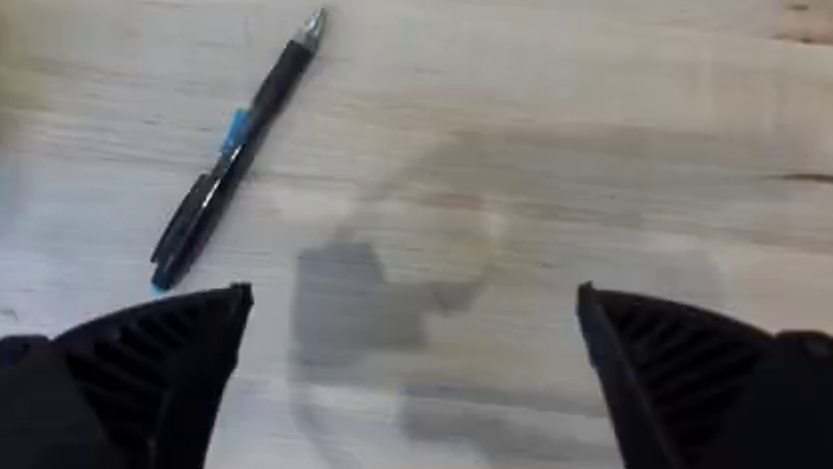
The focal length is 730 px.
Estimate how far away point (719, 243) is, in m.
0.332
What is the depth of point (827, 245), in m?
0.330
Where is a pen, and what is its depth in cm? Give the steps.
Pixel: (235, 151)
Edges: (155, 288), (312, 14)
Apparent span = √((312 − 155)² + (288 − 14)²) = 316 px
Real span ≈ 14.3 cm
Depth = focal length × real span ÷ apparent span = 730 × 14.3 ÷ 316 = 33.0 cm
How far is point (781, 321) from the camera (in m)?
0.333
